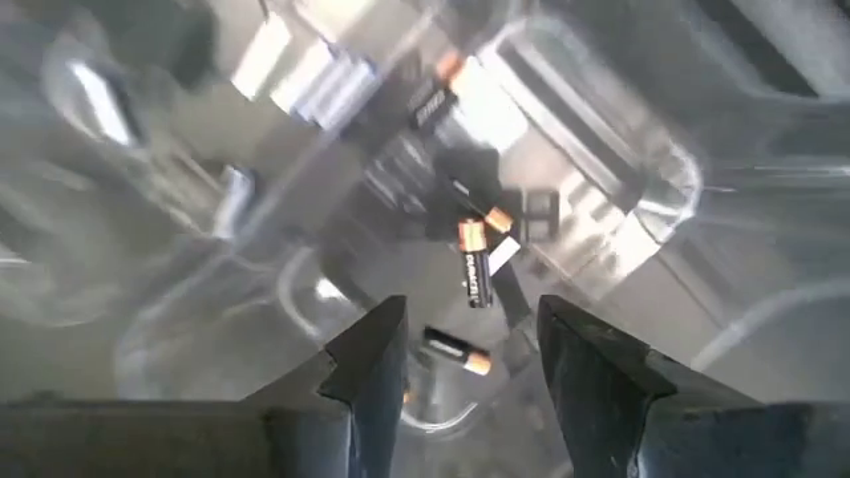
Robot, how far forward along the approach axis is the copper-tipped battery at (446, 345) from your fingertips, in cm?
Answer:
12.9 cm or so.
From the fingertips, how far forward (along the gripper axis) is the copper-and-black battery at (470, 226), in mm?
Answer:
Something like 139 mm.
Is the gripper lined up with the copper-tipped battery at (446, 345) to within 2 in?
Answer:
no
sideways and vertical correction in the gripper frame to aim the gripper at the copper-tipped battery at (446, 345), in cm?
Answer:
In the gripper's frame, pointing the fingers straight at the copper-tipped battery at (446, 345) calls for a shift of 0.2 cm to the right and 9.6 cm down.
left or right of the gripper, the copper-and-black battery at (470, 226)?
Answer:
Should be right.
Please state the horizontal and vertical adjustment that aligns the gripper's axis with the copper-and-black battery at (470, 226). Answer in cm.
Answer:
You'd move 1.5 cm to the right and 2.3 cm down.
